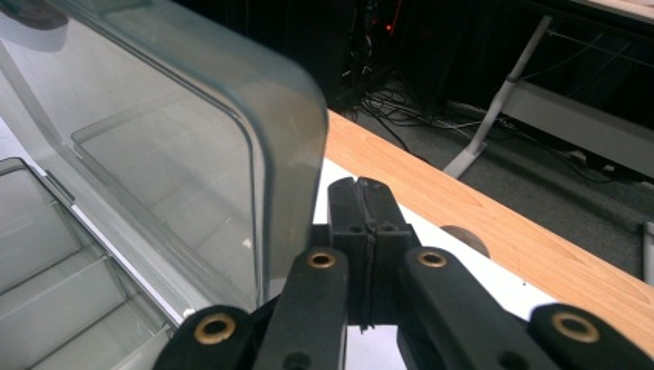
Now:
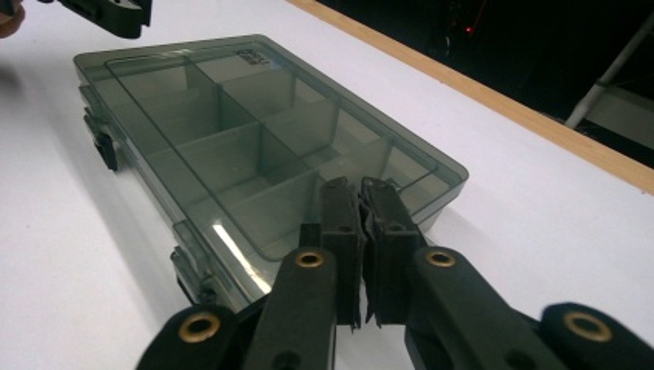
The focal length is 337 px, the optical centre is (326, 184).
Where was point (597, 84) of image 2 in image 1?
[507, 80]
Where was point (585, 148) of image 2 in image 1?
[475, 210]
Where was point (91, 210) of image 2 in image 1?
out of view
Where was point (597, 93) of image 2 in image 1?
[508, 89]
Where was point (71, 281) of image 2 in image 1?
out of view
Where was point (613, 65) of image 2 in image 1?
[519, 62]
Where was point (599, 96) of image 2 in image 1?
[510, 91]
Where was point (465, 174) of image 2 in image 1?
out of view
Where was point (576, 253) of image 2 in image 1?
out of view
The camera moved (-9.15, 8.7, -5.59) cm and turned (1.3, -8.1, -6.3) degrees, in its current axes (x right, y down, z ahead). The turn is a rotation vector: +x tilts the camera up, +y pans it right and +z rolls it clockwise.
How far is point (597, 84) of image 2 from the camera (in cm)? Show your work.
Same point in image 1: (507, 80)
Lens distortion: small
With the camera's turn undone = (507, 80) rotated by (-1.3, 8.1, 6.3) degrees = (584, 104)
Parallax in y = 104 - 84 = 20 px
Pixels from centre = 104 - 184 = -80 px
Depth = (focal length × move down - pixels from centre × move ahead) / parallax = (337 × 8.7 - (-80) × (-5.59)) / 20 = (2931.9 - 447.2) / 20 = 2484.7 / 20 = 124.2 cm
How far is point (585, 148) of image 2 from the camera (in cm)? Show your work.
Same point in image 1: (475, 210)
Lens distortion: small
With the camera's turn undone = (475, 210) rotated by (-1.3, 8.1, 6.3) degrees = (532, 240)
Parallax in y = 240 - 148 = 92 px
Pixels from centre = 240 - 184 = 56 px
Depth = (focal length × move down - pixels from centre × move ahead) / parallax = (337 × 8.7 - 56 × (-5.59)) / 92 = (2931.9 - (-313.04)) / 92 = 3244.94 / 92 = 35.3 cm
